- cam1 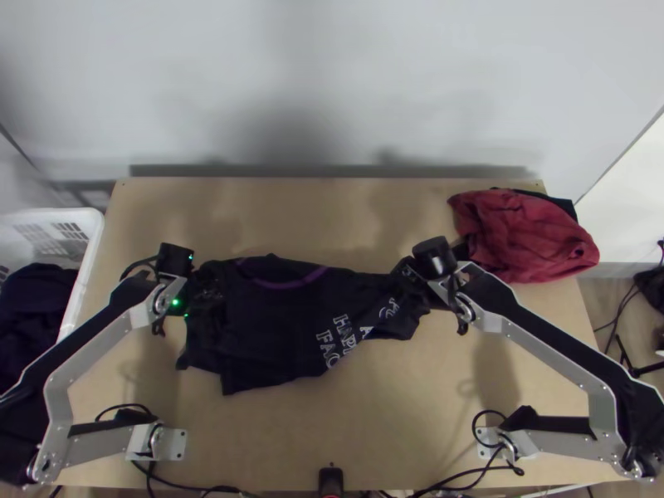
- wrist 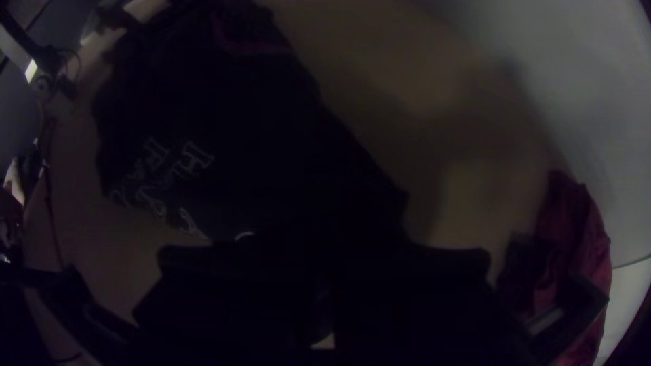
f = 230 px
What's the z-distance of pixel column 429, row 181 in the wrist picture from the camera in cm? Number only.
22.4
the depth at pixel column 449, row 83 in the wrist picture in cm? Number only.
28.0
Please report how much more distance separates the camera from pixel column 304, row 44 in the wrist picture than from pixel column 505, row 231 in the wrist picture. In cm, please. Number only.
8.4
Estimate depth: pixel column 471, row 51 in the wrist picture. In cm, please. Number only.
31.9
